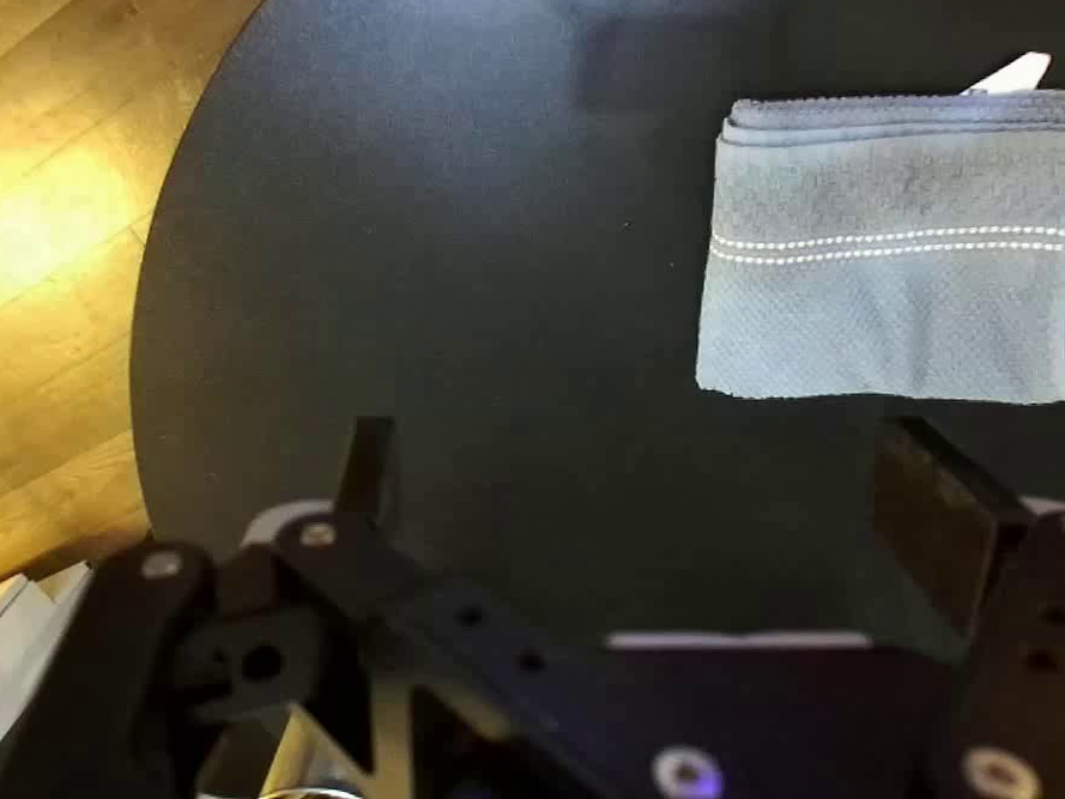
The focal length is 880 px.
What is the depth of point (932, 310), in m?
0.504
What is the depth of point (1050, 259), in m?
0.477
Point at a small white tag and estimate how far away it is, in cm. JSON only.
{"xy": [1015, 71], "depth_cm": 46.9}
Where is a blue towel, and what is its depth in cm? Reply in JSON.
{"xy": [885, 285], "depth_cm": 50.0}
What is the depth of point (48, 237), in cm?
148.8
